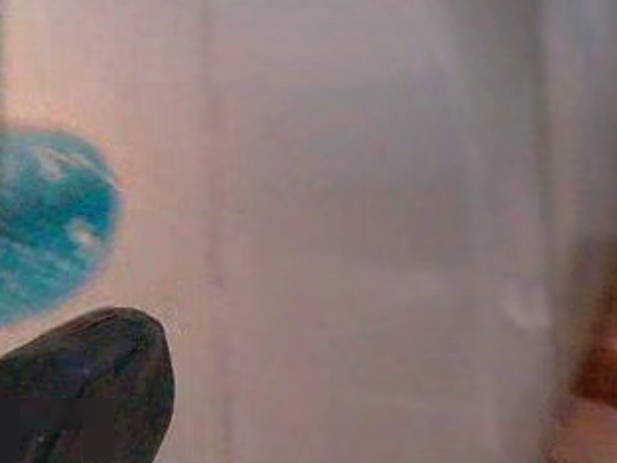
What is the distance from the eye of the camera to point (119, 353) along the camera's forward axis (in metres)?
0.09

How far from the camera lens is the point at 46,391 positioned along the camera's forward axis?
74 millimetres

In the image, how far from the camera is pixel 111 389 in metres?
0.08

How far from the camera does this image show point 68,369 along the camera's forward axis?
78mm

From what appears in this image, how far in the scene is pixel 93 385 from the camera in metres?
0.08
